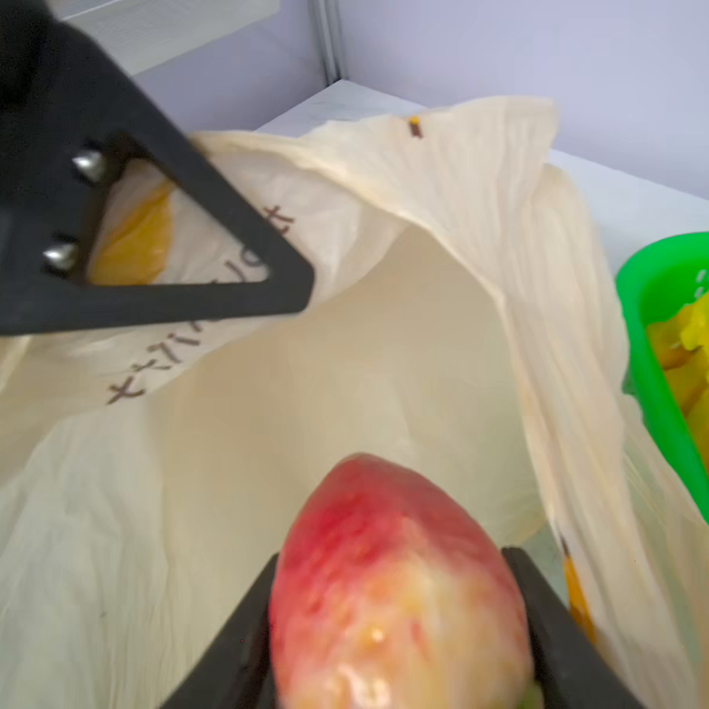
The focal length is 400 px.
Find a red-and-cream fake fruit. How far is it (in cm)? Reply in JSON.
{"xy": [393, 584], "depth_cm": 5.8}
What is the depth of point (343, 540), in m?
0.067
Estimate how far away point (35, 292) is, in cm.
8.7
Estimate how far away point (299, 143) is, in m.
0.118
